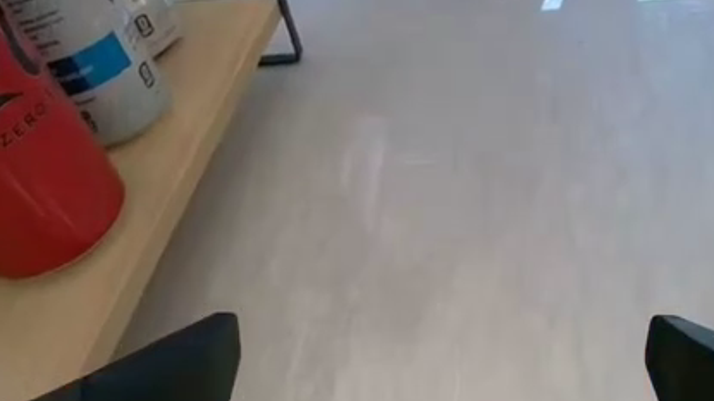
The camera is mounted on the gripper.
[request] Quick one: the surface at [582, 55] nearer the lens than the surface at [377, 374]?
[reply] No.
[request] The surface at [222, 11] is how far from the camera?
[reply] It's about 35.8cm away.
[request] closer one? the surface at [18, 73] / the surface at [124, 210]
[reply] It looks like the surface at [18, 73] is nearer.
